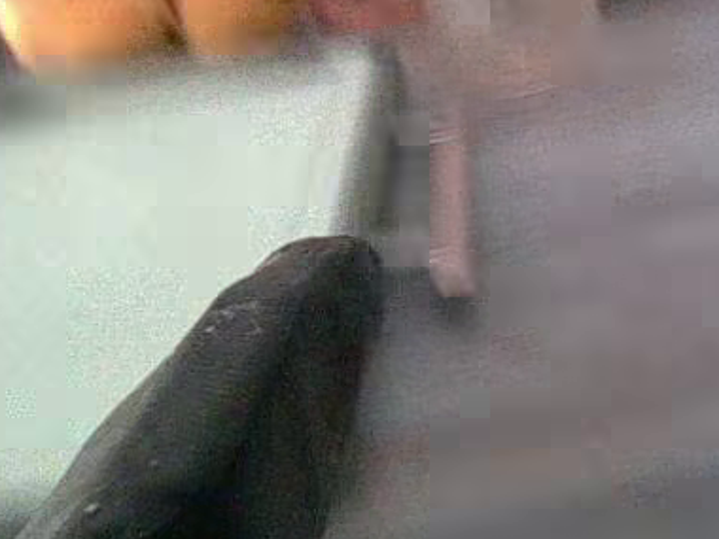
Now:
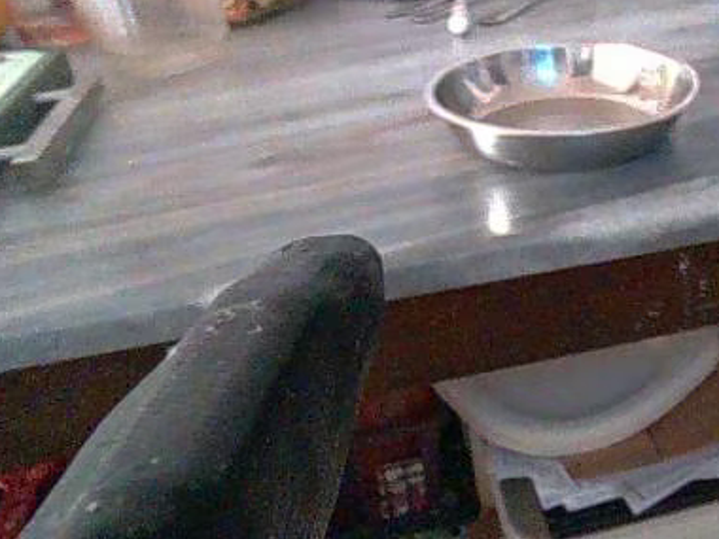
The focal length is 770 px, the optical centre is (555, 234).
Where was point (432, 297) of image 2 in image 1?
out of view
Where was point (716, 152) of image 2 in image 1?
out of view
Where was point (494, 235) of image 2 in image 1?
out of view
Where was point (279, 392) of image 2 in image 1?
on the gripper
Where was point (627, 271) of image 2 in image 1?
out of view
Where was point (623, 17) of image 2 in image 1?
out of view
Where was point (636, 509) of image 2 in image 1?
out of view
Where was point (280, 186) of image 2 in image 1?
out of view
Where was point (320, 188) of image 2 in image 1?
out of view
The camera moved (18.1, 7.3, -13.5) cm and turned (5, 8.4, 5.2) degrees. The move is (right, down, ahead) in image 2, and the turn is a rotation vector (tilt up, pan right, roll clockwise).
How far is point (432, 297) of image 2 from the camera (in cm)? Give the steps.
Match in image 1: out of view, so can't triangulate
Estimated depth ~ 30.6 cm
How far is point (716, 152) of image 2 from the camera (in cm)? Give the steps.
Match in image 1: out of view, so can't triangulate
Estimated depth ~ 37.2 cm
